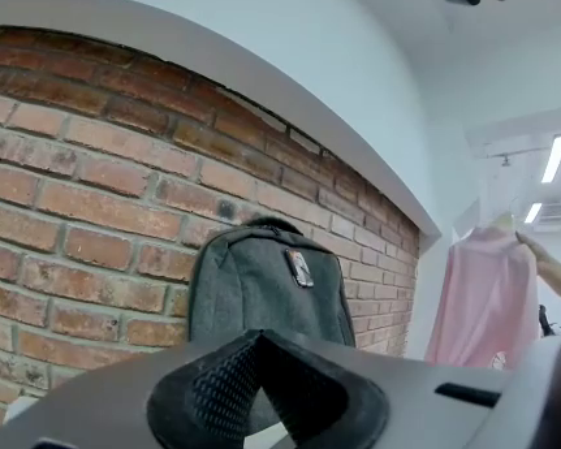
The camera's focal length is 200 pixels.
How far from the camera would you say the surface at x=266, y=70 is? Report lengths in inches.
Approx. 11.4 inches.
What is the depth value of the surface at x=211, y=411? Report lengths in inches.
Approx. 2.2 inches.
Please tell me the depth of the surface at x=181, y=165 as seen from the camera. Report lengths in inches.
Approx. 12.2 inches.
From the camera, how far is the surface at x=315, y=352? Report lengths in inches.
Approx. 3.1 inches.
